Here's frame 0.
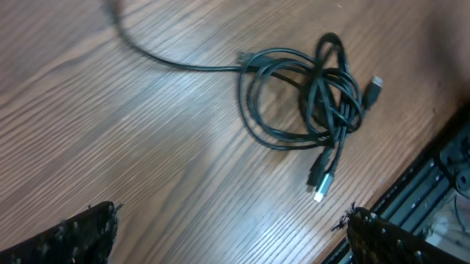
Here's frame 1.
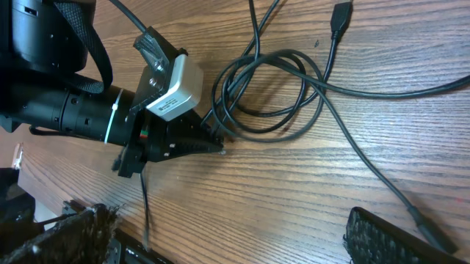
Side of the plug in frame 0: right.
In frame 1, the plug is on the right.
